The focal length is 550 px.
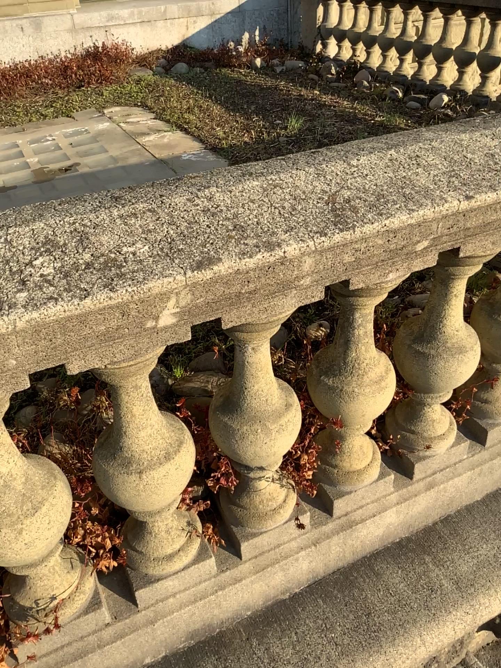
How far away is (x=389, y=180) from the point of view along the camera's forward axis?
927 mm

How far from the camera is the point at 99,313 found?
0.71m

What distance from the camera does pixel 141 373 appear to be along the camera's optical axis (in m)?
0.96

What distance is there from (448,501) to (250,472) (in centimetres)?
63

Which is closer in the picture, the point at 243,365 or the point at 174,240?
the point at 174,240

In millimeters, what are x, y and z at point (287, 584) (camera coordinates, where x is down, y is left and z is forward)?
(655, -96, 1407)

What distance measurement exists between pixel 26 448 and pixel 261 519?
61 cm

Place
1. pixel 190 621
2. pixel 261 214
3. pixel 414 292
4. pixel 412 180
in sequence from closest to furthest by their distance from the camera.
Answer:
1. pixel 261 214
2. pixel 412 180
3. pixel 190 621
4. pixel 414 292

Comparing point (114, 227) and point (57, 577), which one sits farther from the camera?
point (57, 577)

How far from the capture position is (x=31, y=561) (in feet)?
3.40

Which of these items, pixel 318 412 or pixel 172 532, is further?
pixel 318 412

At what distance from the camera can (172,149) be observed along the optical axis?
149 inches

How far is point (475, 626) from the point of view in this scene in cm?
144

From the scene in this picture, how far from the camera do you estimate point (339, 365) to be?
4.06 feet

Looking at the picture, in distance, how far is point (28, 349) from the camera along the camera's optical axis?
0.74 metres

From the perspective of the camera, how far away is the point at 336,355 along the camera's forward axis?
1.24 m

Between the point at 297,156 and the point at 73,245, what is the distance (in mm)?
453

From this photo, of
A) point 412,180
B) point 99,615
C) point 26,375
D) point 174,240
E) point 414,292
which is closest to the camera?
point 174,240

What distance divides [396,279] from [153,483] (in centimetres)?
62

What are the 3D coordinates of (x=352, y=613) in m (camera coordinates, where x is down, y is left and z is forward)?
(0.73, -0.26, 1.41)

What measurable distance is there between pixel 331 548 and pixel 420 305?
0.91 m

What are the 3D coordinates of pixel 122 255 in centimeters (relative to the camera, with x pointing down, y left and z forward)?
(-10, 17, 75)

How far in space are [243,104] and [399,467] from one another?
12.7 feet
